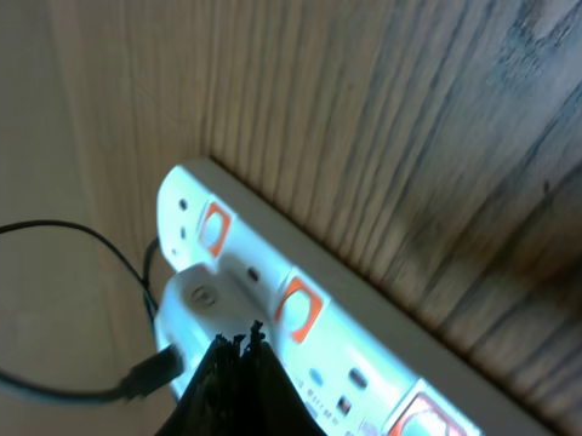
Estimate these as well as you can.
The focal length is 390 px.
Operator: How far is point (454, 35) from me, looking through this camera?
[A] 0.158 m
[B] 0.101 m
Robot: [B]
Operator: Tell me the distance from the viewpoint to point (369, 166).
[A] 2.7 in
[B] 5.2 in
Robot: [B]
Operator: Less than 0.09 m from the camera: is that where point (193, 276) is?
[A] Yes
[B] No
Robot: [B]
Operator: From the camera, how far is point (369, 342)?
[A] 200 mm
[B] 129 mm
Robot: [B]
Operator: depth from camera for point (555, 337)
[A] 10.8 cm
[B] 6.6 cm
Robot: [A]
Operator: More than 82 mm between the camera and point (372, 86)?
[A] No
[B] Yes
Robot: [B]
